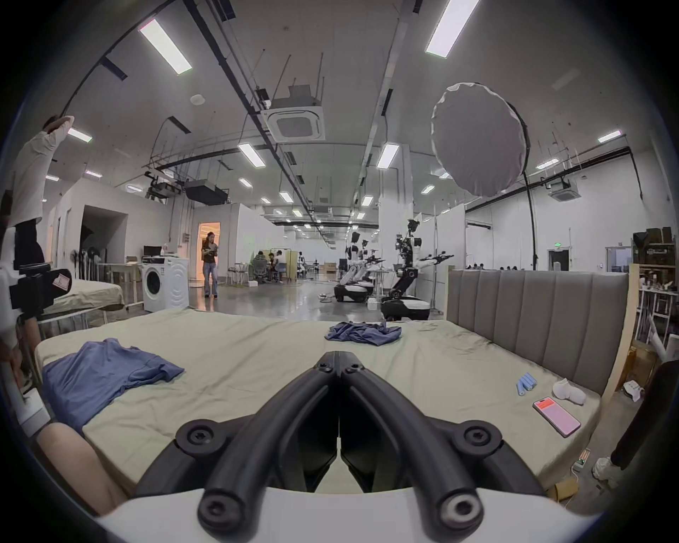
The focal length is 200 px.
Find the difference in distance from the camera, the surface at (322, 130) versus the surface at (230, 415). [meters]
2.81m
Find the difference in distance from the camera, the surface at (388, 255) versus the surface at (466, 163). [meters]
5.24m
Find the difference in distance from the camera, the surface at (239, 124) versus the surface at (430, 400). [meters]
4.28m
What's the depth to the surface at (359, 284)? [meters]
4.75m
